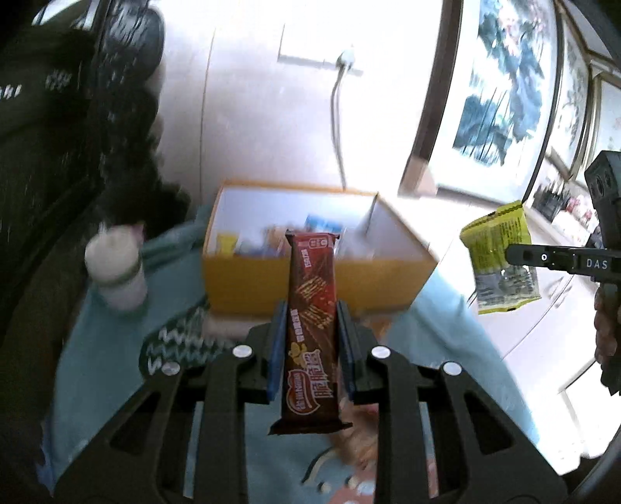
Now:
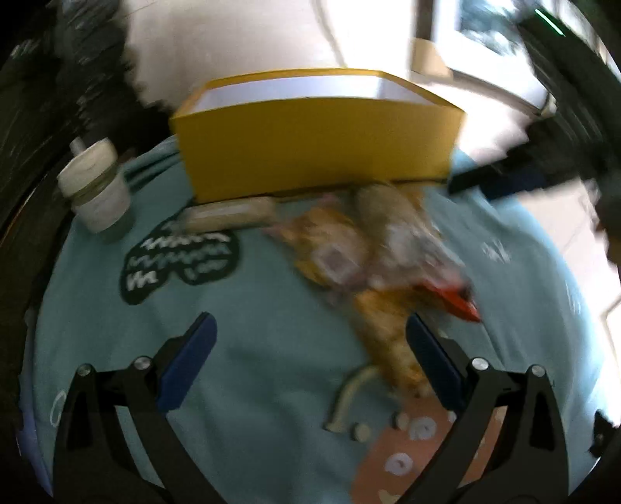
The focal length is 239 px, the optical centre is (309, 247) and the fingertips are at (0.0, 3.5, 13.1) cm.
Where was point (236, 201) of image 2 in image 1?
[243, 319]
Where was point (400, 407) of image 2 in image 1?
[351, 475]
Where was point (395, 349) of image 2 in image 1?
[351, 441]
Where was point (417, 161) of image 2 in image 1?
[389, 296]
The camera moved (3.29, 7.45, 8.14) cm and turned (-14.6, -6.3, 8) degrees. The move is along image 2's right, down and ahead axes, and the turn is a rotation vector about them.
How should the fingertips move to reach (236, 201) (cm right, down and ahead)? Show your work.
Same point in image 1: (243, 319)
Lens distortion: too large to triangulate
Estimated depth ≈ 23.8 cm
Right of the camera ≈ -7.6 cm
Down from the camera ≈ -4.8 cm
Offset = (right, down, depth) - fingertips = (-7.6, -4.8, 23.8) - (0.0, 3.5, 13.1) = (-7.6, -8.3, 10.7) cm
Is that point where the fingertips would close? no
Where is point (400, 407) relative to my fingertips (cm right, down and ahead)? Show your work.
Same point in image 1: (351, 475)
Lens distortion: too large to triangulate
Estimated depth ≈ 13.0 cm
Right of the camera ≈ 6.3 cm
Down from the camera ≈ 11.2 cm
Offset = (right, down, depth) - fingertips = (6.3, 11.2, 13.0) - (0.0, 3.5, 13.1) = (6.3, 7.7, -0.1) cm
Is that point where the fingertips would close? no
